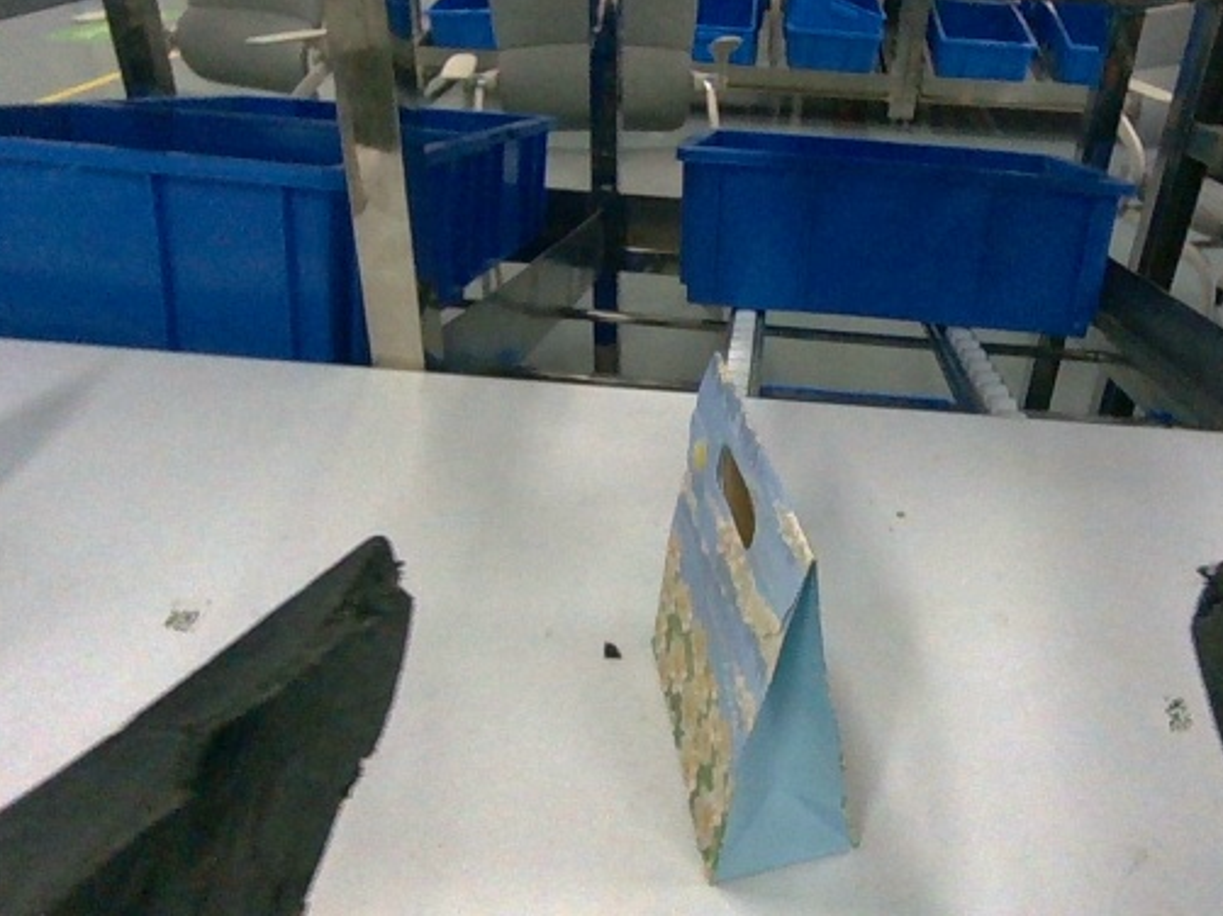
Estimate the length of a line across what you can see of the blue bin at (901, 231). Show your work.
Actual span ≈ 43.9 cm
Opposite edges: (682, 213), (1105, 248)
Span in the image = √((1105 - 682)² + (248 - 213)²) = 424 px
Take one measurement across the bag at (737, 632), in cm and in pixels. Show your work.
Actual span ≈ 18.3 cm
Opposite edges: (703, 382), (770, 868)
Span in the image = √((770 - 703)² + (868 - 382)²) = 491 px
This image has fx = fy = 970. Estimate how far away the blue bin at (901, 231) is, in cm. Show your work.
Depth = focal length × actual span / span in the image = 970 × 43.9 / 424 = 100.4 cm
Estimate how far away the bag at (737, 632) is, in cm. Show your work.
Depth = focal length × actual span / span in the image = 970 × 18.3 / 491 = 36.2 cm
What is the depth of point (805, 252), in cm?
102.7
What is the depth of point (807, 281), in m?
1.04
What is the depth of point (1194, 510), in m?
0.57
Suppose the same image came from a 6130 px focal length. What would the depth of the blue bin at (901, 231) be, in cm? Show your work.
Depth = focal length × actual span / span in the image = 6130 × 43.9 / 424 = 634.7 cm
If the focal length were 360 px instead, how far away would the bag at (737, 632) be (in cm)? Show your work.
Depth = focal length × actual span / span in the image = 360 × 18.3 / 491 = 13.4 cm
